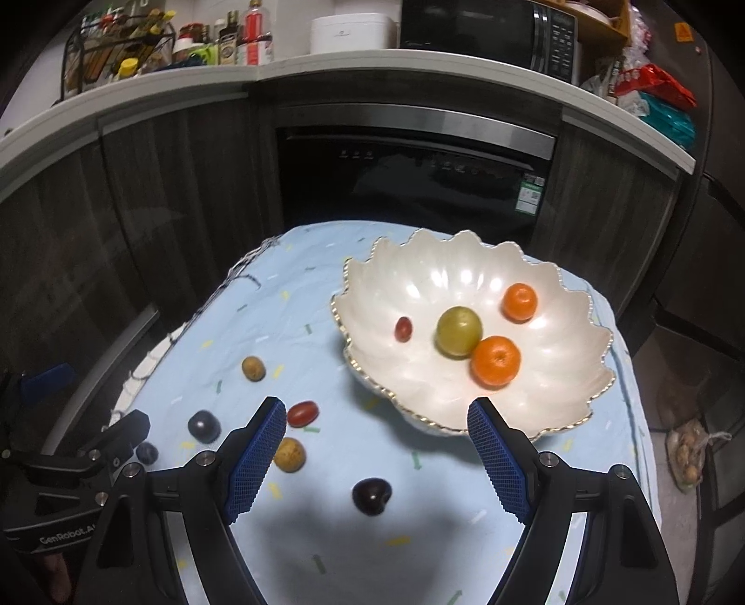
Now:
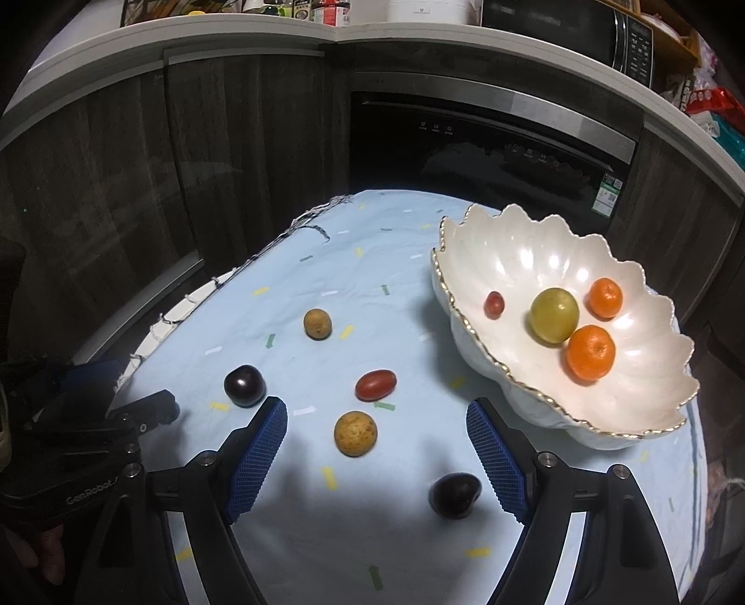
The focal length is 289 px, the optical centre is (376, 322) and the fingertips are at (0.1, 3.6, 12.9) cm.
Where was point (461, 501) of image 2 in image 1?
[374, 501]
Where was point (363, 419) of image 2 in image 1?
[290, 442]
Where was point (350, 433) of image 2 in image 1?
[281, 454]
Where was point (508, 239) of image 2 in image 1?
[418, 263]
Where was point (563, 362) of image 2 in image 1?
[471, 372]
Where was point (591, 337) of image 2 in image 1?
[492, 348]
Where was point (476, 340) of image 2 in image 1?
[362, 375]
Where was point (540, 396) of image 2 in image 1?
[414, 416]
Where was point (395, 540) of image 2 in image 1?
[329, 534]
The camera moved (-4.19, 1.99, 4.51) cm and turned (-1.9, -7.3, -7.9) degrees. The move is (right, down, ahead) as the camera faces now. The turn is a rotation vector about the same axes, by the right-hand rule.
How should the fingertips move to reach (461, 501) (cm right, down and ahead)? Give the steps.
In image 1: (374, 501)
Lens distortion: too large to triangulate
Depth: about 12.6 cm
Right of the camera: about 4.5 cm
Down from the camera: about 9.5 cm
From the fingertips = (right, down, depth) - fingertips = (4.5, 9.5, 12.6) - (0.1, 3.6, 12.9) = (4.4, 5.9, -0.3) cm
Between the fingers? no
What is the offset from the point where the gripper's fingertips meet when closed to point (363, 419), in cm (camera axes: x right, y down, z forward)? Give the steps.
In image 1: (290, 442)
Lens distortion: too large to triangulate
Depth: about 16.0 cm
Right of the camera: about -0.8 cm
Down from the camera: about 5.6 cm
From the fingertips = (right, down, depth) - fingertips = (-0.8, 5.6, 16.0) - (0.1, 3.6, 12.9) = (-0.9, 2.0, 3.1) cm
Between the fingers? no
